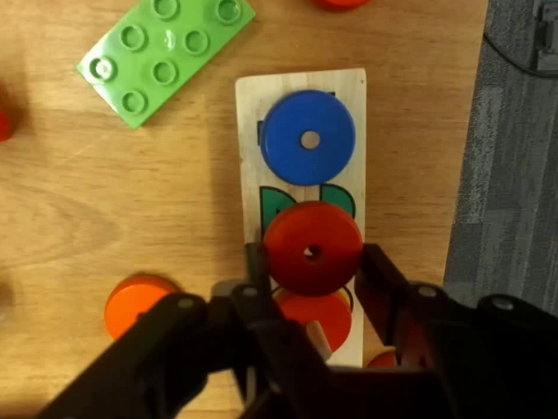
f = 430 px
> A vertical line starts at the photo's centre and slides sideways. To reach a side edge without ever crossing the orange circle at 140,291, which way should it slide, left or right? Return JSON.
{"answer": "right"}
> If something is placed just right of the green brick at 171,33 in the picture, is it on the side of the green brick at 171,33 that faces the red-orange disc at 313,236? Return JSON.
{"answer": "yes"}
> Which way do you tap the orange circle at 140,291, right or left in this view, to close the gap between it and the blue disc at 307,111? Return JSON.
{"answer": "right"}
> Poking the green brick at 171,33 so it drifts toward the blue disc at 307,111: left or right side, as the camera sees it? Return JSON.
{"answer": "left"}
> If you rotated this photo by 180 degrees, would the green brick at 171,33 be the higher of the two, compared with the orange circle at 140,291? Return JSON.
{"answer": "no"}
